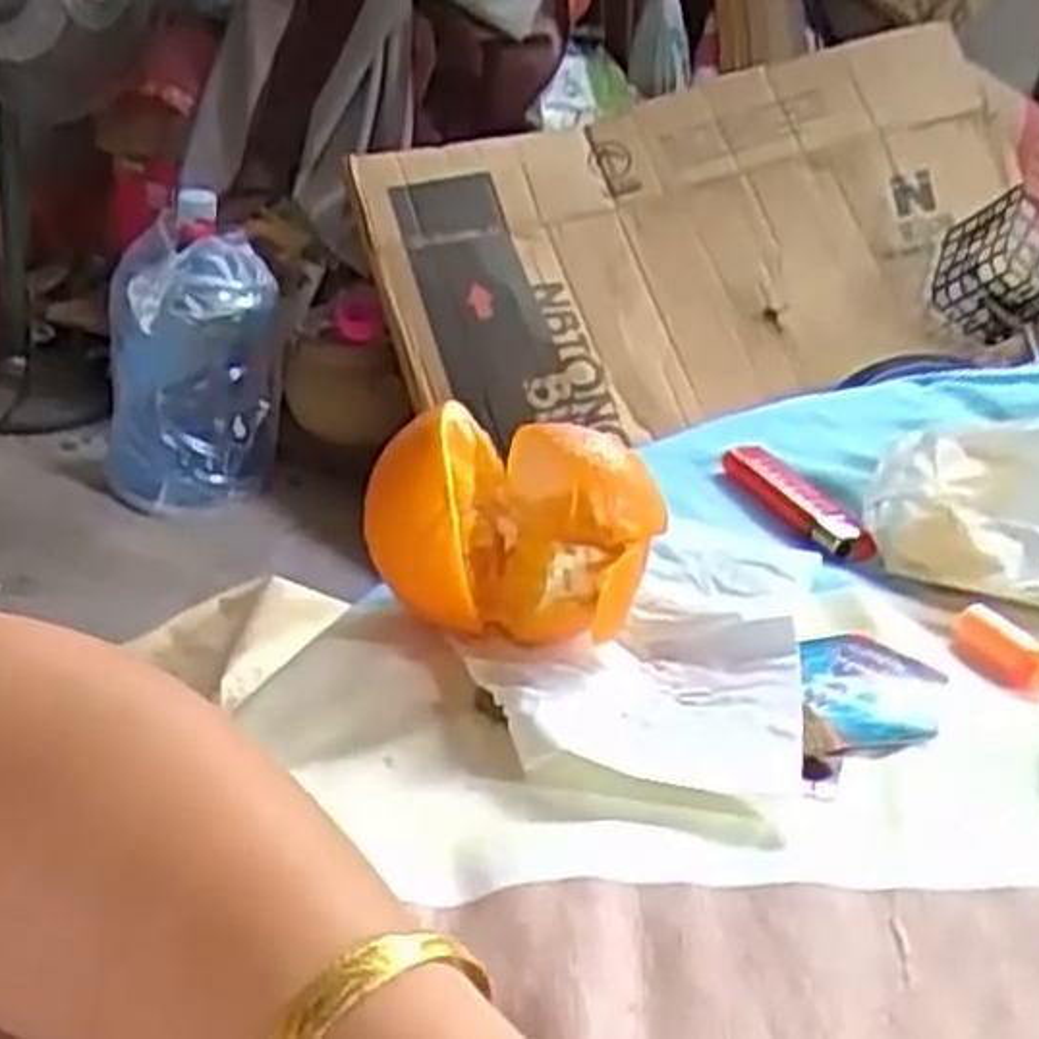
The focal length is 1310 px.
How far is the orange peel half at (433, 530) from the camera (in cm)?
41.1
